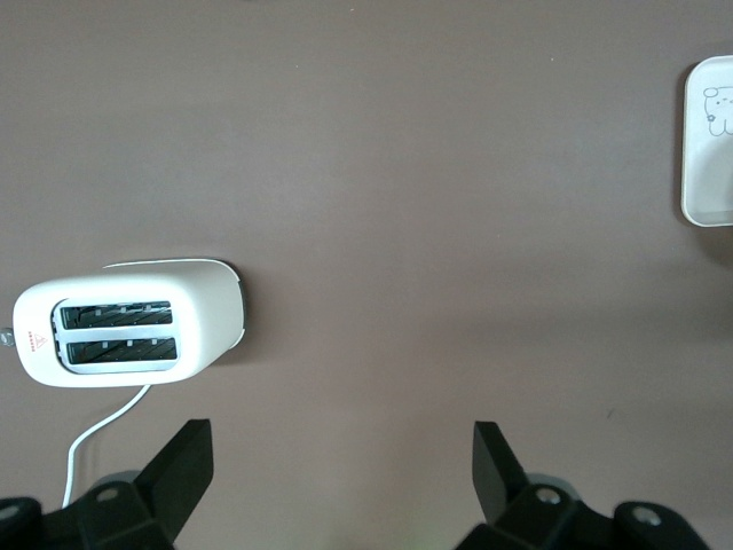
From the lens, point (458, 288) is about 64.0 cm away.
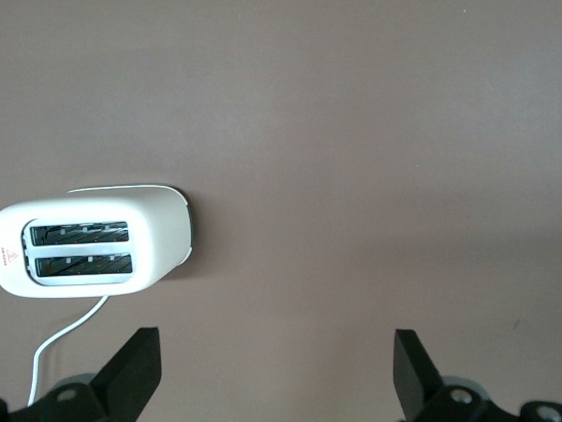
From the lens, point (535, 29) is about 57.8 cm away.
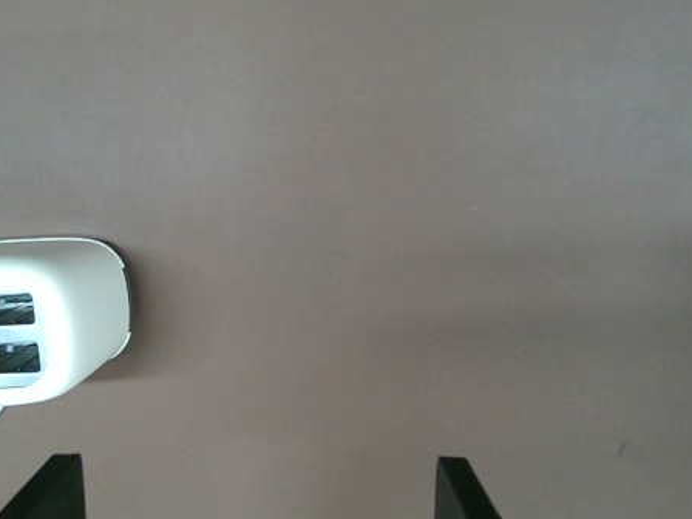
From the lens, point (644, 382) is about 67.7 cm away.
